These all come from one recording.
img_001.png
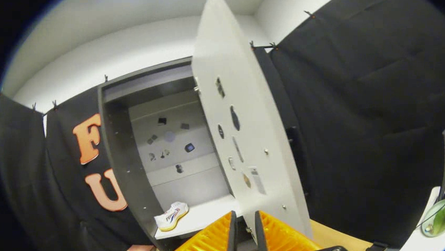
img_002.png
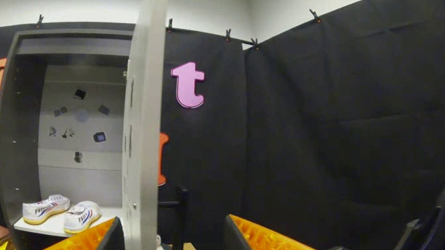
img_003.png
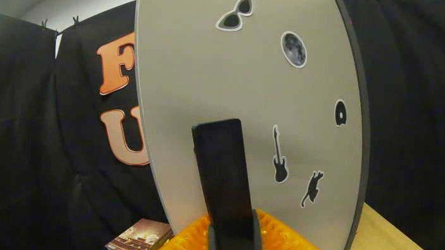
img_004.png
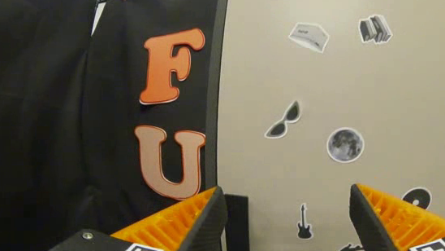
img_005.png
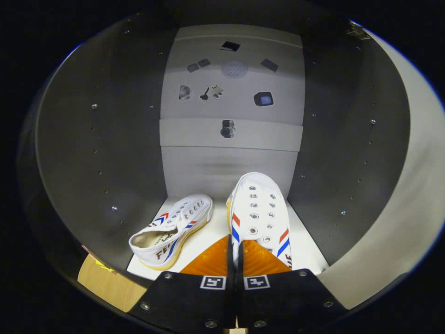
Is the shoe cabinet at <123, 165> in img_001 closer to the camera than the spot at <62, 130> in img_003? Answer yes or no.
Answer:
yes
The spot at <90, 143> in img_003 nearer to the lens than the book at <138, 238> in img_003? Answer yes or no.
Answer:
no
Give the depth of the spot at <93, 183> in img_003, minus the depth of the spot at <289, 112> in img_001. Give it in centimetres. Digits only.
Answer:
-22.6
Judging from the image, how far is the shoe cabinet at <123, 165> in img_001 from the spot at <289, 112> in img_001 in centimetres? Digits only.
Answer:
97.3
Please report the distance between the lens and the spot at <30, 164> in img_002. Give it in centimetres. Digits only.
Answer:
48.3
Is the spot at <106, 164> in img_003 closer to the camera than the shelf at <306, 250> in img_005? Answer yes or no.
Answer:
no
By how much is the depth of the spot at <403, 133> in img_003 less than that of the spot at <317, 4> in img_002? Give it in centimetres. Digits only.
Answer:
36.3
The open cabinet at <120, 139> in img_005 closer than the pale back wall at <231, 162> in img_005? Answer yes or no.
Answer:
yes
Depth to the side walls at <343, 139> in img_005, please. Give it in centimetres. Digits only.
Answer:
17.1
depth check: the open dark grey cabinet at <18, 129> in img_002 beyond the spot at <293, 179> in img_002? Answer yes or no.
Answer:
no
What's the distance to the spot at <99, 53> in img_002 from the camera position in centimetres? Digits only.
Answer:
48.2
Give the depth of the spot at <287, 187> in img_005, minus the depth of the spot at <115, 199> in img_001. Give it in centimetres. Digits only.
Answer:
-36.4
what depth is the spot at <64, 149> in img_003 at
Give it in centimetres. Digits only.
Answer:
78.3
